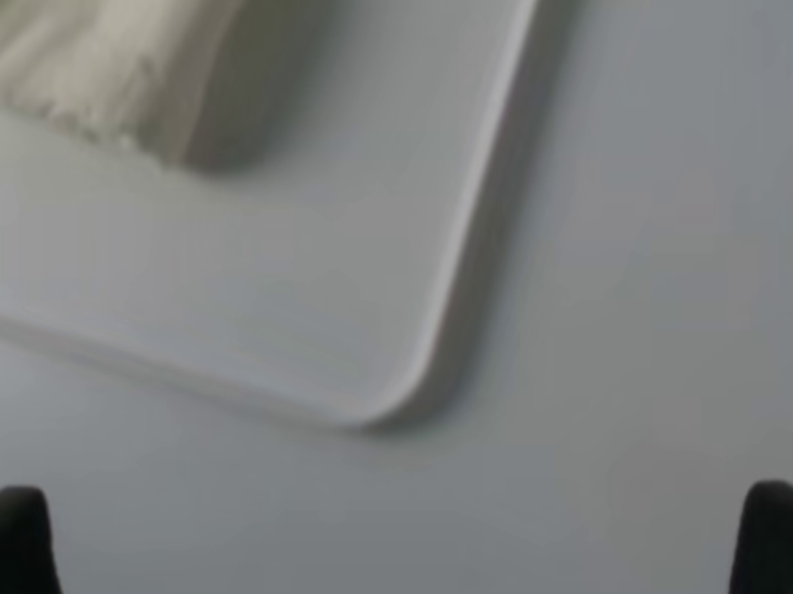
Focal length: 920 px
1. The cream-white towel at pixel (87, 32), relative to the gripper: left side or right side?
Left.
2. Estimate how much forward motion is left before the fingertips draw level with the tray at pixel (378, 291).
22.4 cm.
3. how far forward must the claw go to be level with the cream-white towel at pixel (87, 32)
26.8 cm.
